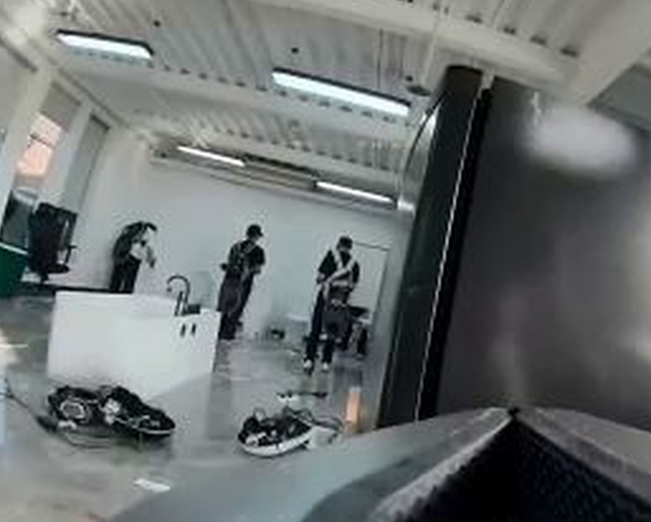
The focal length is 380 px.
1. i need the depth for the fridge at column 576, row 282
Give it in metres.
0.245
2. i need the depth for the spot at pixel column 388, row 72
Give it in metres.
3.168
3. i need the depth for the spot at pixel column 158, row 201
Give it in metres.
5.530
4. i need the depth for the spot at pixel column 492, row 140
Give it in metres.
0.263
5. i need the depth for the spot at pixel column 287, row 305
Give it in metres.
5.313
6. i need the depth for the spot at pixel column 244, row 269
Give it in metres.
5.178
